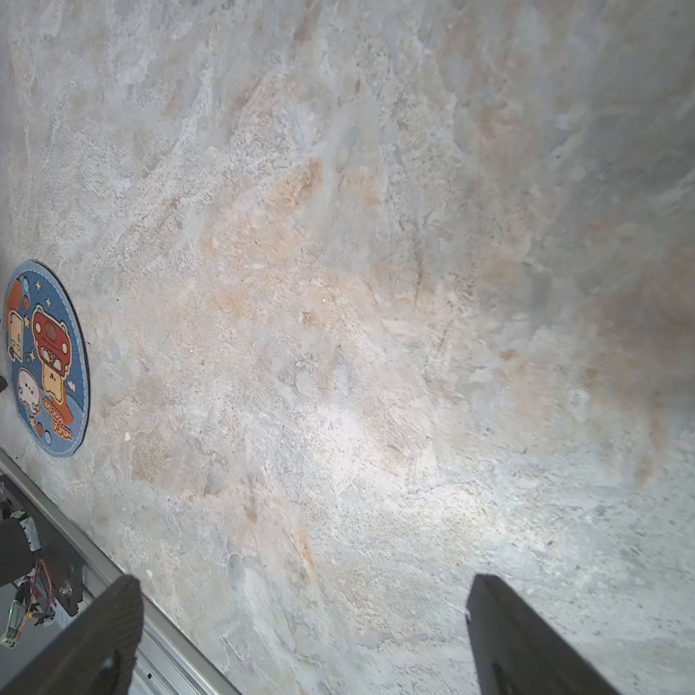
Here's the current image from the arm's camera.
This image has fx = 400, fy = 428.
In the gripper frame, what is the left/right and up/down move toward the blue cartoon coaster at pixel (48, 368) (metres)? left: 0.261 meters / down: 0.095 meters
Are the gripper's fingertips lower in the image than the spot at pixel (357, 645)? no
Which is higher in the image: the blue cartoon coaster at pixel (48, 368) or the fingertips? the blue cartoon coaster at pixel (48, 368)
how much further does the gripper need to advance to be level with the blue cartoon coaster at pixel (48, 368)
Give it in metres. 0.286 meters
